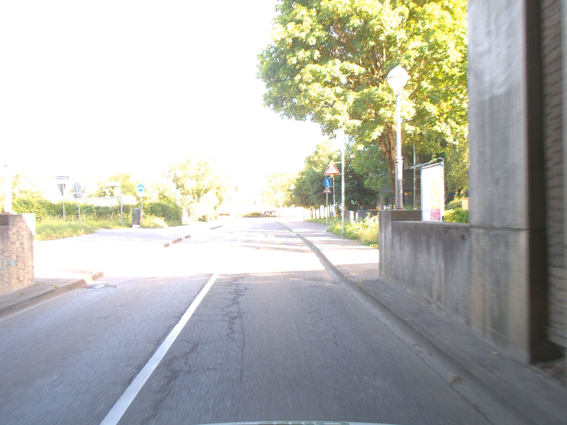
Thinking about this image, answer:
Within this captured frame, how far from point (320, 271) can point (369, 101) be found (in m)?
6.64

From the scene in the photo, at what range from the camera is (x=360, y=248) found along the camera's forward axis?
72.8ft

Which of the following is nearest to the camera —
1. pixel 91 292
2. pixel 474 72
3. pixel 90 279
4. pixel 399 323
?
pixel 474 72

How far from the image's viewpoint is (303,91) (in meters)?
20.5

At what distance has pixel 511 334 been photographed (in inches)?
229

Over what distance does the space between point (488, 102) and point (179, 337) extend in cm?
443

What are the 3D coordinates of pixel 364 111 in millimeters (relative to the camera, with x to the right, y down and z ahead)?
(2692, -3202, 19015)

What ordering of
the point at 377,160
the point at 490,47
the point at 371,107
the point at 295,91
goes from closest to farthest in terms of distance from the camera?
1. the point at 490,47
2. the point at 295,91
3. the point at 371,107
4. the point at 377,160

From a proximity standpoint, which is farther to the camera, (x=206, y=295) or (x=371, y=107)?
(x=371, y=107)

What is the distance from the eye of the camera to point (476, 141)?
21.8ft

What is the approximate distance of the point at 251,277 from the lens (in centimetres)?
1352

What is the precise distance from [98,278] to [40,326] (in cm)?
604

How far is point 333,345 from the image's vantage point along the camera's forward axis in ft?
22.7

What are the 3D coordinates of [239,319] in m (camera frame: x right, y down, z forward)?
(-0.64, 1.49, 8.33)

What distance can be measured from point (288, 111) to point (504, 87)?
16.0m

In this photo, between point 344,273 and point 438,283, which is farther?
point 344,273

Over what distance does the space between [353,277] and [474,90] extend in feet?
22.1

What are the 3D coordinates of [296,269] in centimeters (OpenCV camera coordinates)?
(34, 147, 1552)

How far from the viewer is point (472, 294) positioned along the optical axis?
6855 millimetres

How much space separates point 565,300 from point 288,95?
1702 centimetres

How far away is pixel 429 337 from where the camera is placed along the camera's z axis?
6741mm

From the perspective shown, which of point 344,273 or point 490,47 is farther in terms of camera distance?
point 344,273

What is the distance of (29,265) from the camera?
11400mm
